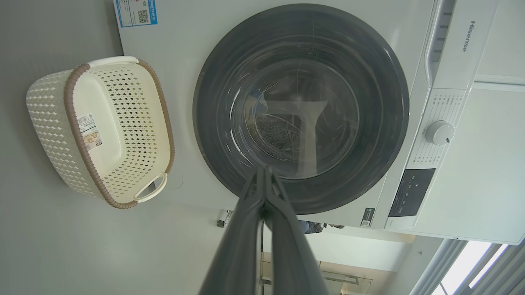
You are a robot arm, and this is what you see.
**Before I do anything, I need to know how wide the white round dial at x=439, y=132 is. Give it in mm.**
51 mm, roughly.

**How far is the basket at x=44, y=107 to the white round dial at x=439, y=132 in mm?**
approx 688 mm

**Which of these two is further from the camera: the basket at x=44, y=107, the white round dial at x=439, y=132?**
The white round dial is the farther one.

